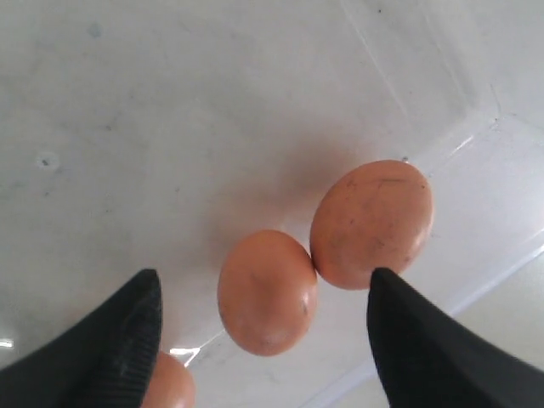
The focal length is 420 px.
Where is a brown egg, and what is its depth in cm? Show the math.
Location: (372, 218)
Edges: (311, 251), (431, 195)
Apparent size = sqrt((431 - 311)^2 + (251 - 195)^2) = 132 px
Physical size ≈ 4.9 cm
Distance = focal length * physical size / apparent size = 420 * 4.9 / 132 = 15.6 cm
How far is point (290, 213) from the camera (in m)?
0.19
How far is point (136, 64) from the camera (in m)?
0.14
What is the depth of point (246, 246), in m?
0.16
